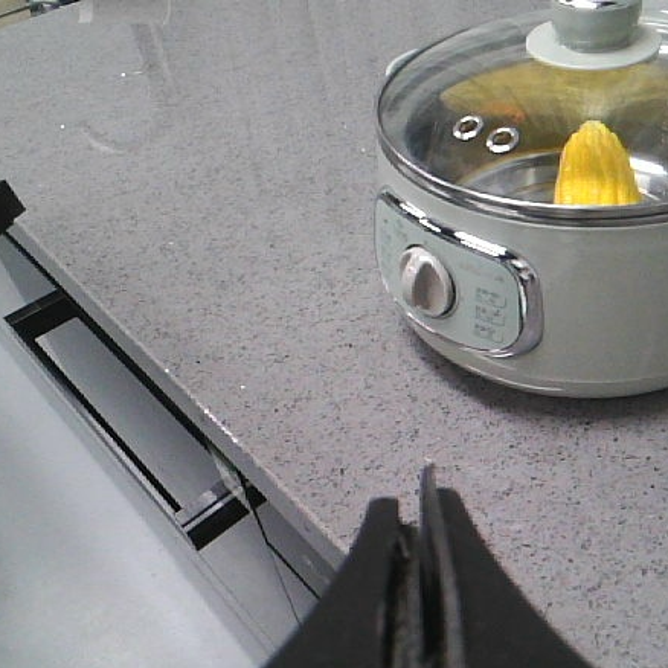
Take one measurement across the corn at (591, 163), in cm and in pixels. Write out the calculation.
Actual span ≈ 4.1 cm
Endpoints: (560, 163), (629, 163)
Span in the image = 629 - 560 = 69 px
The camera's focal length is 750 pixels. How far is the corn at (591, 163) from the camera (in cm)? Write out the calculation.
Distance = focal length * actual span / span in the image = 750 * 4.1 / 69 = 44.6 cm
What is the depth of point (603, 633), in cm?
33.9
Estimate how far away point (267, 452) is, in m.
0.433
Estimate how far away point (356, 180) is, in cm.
64.1
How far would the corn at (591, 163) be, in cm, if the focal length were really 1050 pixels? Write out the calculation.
Distance = focal length * actual span / span in the image = 1050 * 4.1 / 69 = 62.4 cm
